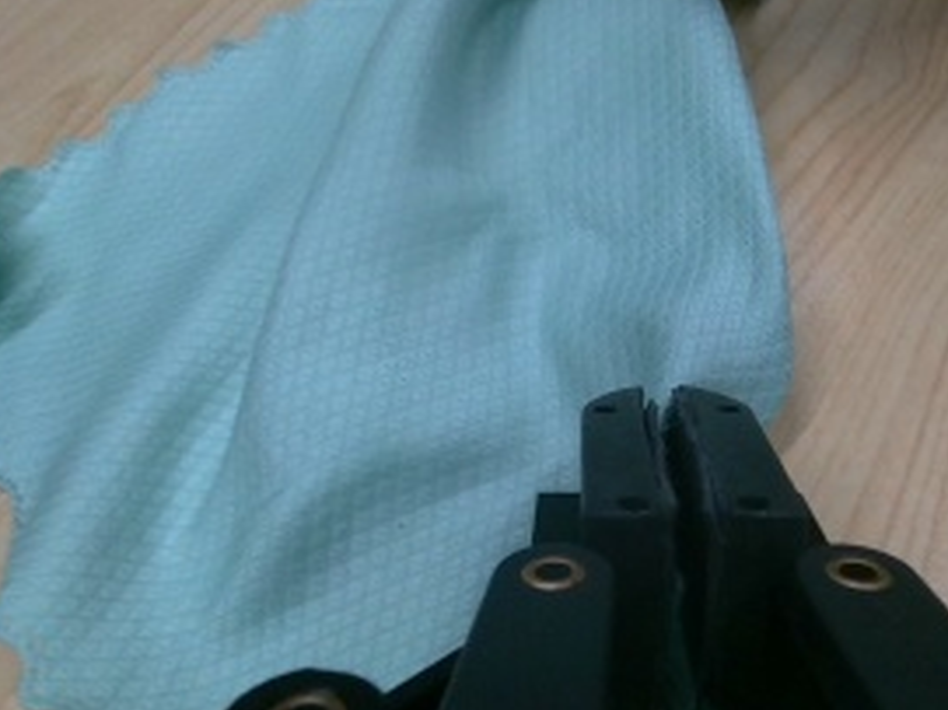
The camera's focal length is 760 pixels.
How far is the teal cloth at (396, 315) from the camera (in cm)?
12.6
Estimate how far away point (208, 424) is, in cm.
13.4
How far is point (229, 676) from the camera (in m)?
0.097
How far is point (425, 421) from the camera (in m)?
0.103
